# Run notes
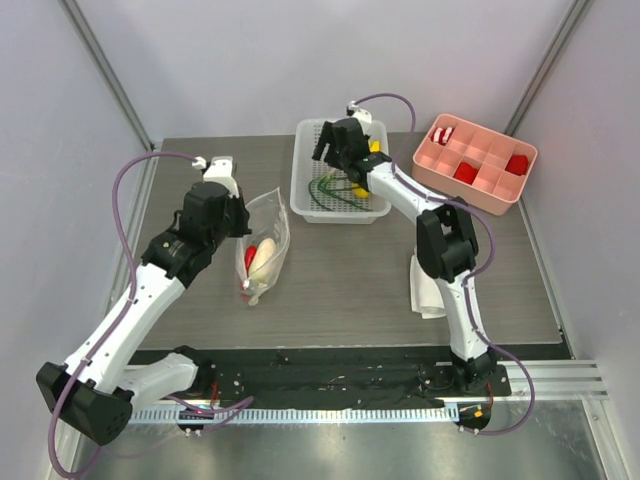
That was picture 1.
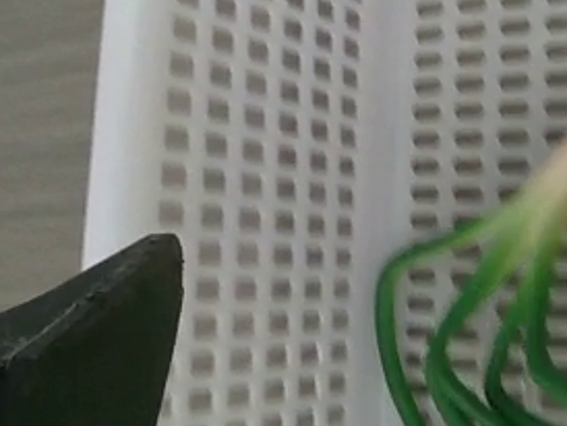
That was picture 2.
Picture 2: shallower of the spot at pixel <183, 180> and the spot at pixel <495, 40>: the spot at pixel <183, 180>
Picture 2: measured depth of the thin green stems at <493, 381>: 0.251 m
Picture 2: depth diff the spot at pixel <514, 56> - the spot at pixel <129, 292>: 0.141 m
